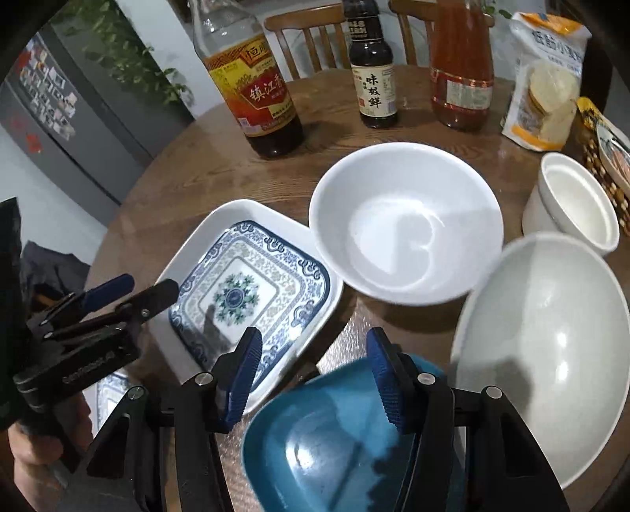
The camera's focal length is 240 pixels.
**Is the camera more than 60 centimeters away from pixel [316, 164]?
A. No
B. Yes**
A.

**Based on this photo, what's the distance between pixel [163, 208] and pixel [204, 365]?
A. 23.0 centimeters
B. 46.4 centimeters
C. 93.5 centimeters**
A.

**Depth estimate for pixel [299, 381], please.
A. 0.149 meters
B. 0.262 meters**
A.

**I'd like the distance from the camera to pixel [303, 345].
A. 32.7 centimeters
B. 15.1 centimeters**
B.

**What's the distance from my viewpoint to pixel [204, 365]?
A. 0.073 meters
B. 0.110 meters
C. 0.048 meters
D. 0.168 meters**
D.

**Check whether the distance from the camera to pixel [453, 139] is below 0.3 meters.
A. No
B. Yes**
B.

